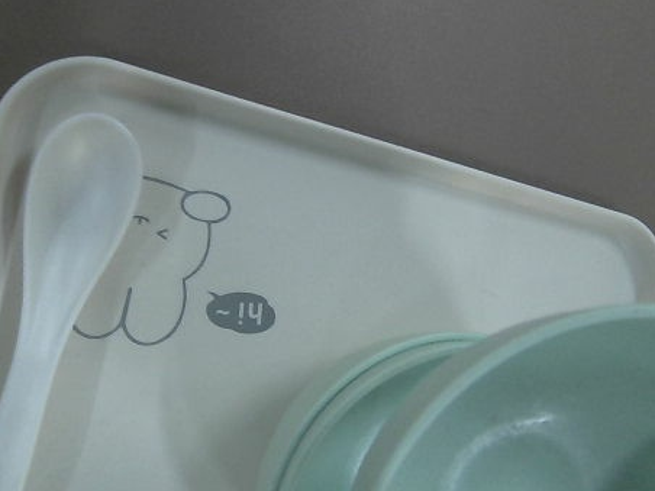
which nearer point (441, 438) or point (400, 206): Point (441, 438).
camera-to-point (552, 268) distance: 32 cm.
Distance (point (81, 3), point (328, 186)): 12 cm.
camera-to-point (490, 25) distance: 30 cm.
